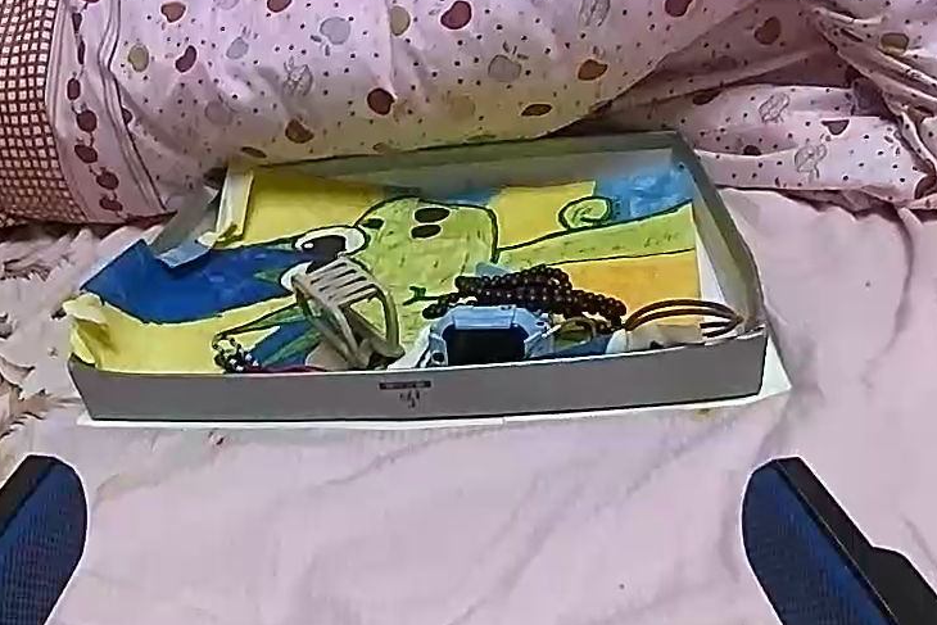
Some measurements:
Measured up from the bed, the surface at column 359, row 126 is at 8.7 centimeters.
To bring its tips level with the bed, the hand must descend 12.9 centimeters.
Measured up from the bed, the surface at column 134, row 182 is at 6.7 centimeters.
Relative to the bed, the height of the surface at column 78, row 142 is 10.6 centimeters.
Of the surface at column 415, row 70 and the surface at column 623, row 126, the surface at column 415, row 70 is higher.
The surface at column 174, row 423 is 0.0 centimeters above the bed.
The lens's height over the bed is 21.3 centimeters.
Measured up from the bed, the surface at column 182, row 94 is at 12.7 centimeters.
